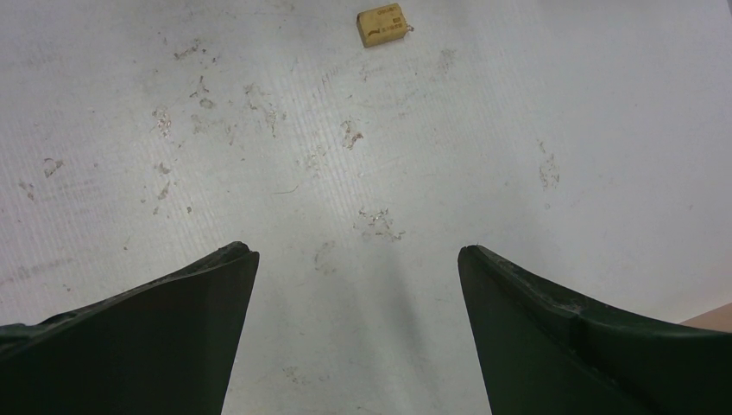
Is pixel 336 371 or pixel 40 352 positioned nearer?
pixel 40 352

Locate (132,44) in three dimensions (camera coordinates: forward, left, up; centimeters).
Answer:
(26.1, 16.3, 11.4)

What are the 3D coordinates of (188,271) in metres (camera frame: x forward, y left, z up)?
(0.109, 0.051, -0.019)

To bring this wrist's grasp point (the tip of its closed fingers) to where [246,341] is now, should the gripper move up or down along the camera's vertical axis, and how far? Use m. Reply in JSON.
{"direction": "down", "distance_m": 0.078}

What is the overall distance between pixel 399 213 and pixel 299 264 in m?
0.082

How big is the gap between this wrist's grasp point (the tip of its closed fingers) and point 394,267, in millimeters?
139

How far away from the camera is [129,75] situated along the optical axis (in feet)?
0.855

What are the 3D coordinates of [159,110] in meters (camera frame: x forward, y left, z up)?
(0.263, 0.144, 0.068)

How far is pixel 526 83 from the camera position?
297 mm

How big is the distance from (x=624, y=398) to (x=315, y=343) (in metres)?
0.239

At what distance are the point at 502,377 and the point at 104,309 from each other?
10.3 centimetres

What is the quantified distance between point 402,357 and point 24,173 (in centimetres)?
29.6

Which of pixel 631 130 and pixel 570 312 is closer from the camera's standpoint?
pixel 570 312

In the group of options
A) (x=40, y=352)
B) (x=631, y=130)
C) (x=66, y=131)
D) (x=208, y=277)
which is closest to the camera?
(x=40, y=352)

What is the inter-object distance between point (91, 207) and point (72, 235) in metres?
0.023

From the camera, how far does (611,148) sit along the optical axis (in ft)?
1.004

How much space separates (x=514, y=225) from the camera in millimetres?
295

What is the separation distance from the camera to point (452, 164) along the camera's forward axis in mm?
289

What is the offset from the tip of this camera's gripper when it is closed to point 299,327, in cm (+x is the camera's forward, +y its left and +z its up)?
(12.4, 4.3, -7.0)

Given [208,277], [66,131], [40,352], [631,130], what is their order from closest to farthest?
[40,352] → [208,277] → [66,131] → [631,130]

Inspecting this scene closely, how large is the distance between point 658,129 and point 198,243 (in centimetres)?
38.0

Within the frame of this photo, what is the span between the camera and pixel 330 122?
278 millimetres

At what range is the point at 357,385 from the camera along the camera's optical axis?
278mm

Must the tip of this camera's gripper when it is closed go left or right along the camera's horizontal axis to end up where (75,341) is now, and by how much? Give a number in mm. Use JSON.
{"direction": "left", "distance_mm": 42}

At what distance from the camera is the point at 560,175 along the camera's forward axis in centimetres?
30.0

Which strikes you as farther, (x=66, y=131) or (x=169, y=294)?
(x=66, y=131)

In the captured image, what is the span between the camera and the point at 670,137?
313 millimetres
